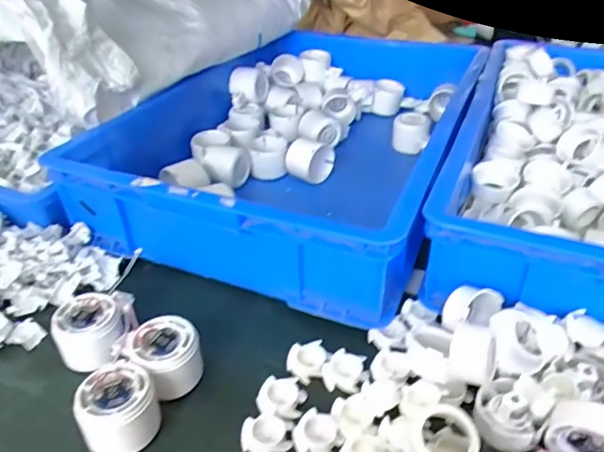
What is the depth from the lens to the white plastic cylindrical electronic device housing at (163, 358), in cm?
45.6
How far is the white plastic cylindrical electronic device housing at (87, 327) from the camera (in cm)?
48.4
